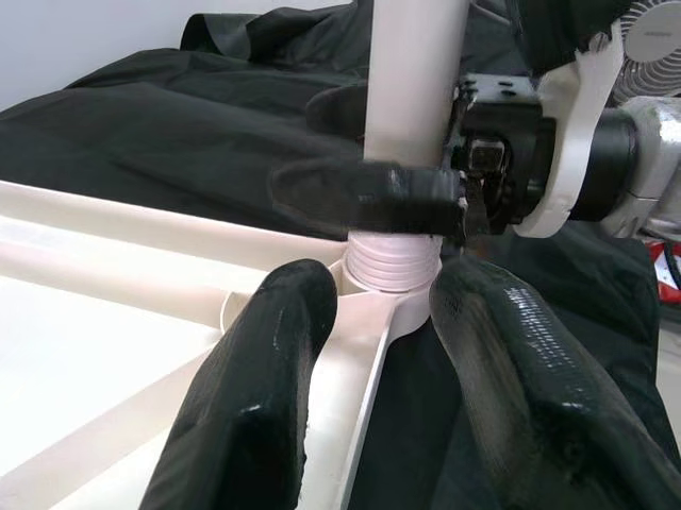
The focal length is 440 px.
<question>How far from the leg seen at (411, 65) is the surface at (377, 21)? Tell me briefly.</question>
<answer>Roughly 2 centimeters.</answer>
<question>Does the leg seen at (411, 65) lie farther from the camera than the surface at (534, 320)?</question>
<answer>Yes</answer>
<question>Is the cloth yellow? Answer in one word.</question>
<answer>No</answer>
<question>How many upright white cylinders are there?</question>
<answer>There is one upright white cylinder.</answer>
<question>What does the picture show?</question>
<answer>A robot gripper with black fingers holds a white threaded cylinder at the corner of a white frame, with black cloth behind it.</answer>
